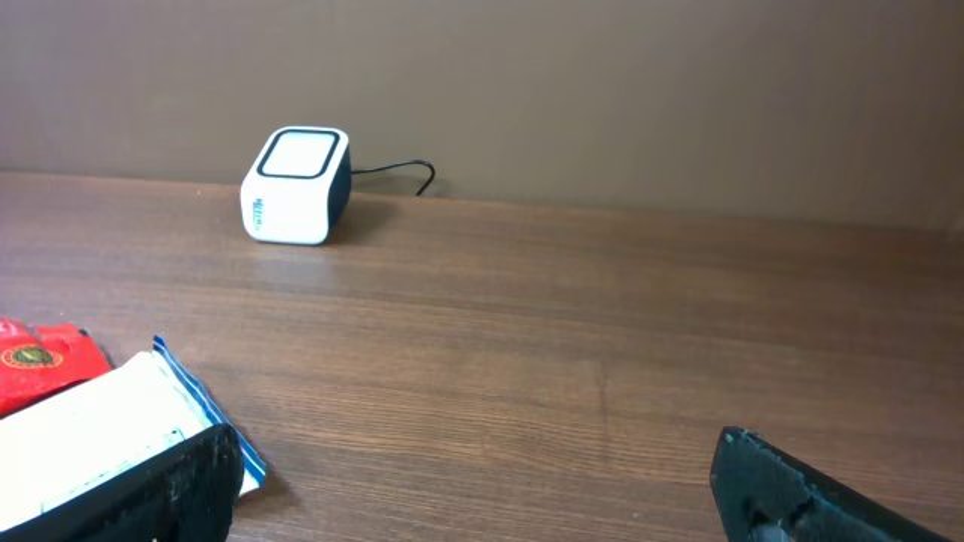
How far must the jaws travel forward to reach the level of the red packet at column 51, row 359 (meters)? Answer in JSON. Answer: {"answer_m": 0.180}
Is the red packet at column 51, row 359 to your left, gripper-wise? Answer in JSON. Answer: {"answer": true}
